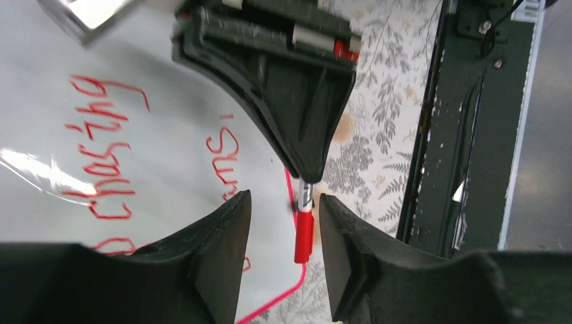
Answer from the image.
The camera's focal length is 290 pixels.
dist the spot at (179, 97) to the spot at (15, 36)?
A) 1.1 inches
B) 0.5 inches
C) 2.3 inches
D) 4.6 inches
D
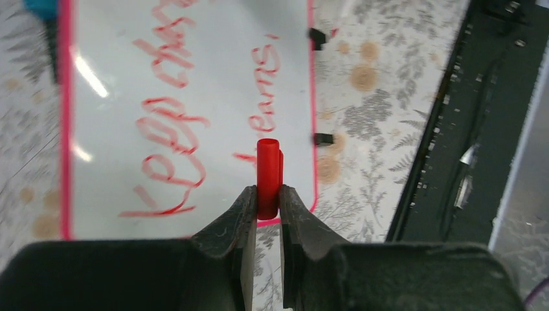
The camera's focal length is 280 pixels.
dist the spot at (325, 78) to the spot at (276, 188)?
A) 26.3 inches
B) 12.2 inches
B
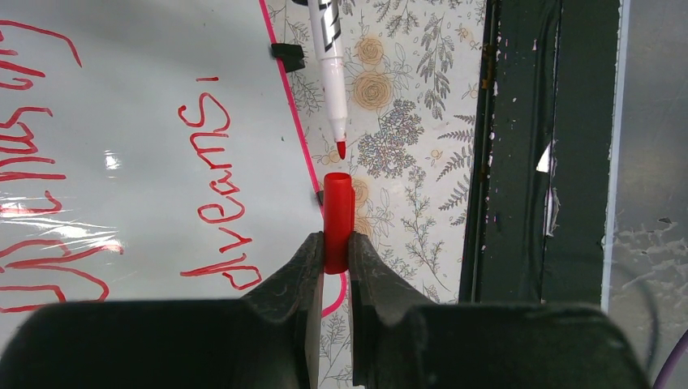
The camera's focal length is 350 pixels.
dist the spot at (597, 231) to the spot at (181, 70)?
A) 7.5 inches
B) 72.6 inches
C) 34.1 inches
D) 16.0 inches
D
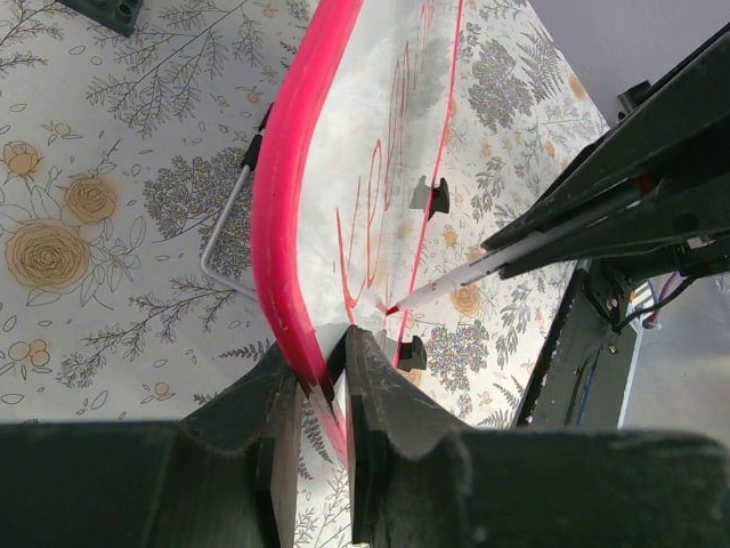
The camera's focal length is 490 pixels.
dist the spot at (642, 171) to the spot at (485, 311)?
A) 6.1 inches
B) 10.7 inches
B
